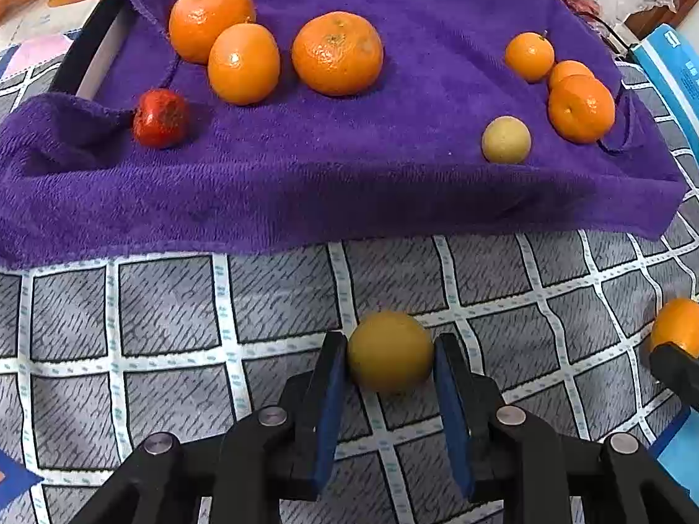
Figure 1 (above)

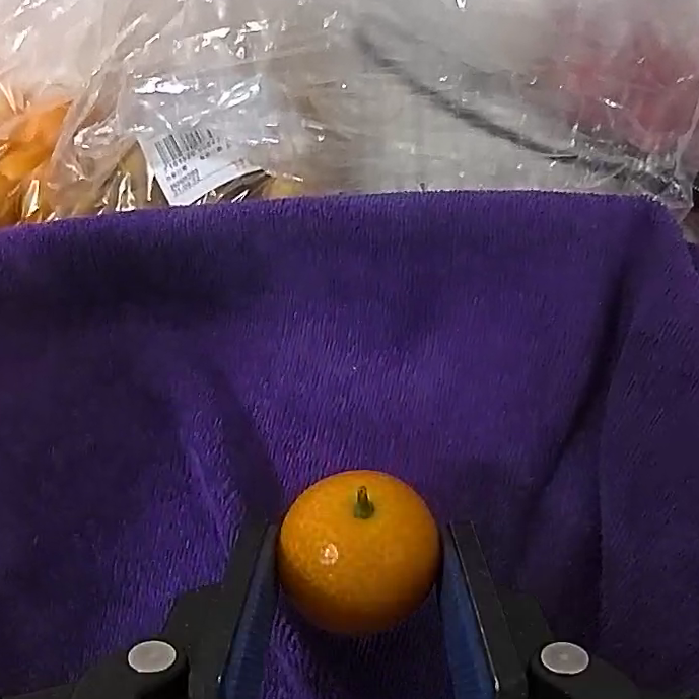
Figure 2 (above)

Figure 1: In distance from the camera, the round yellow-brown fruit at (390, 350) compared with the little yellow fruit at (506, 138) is closer.
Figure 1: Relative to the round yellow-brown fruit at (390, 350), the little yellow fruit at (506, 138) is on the right in the image.
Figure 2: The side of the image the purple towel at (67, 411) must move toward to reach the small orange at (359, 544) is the right.
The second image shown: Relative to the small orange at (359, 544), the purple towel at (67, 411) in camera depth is farther.
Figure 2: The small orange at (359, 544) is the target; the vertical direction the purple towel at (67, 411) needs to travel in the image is down.
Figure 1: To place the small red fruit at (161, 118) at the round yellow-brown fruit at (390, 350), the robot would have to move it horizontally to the right in the image.
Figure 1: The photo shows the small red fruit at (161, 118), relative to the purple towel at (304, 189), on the left.
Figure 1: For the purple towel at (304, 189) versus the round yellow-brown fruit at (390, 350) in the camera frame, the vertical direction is up.
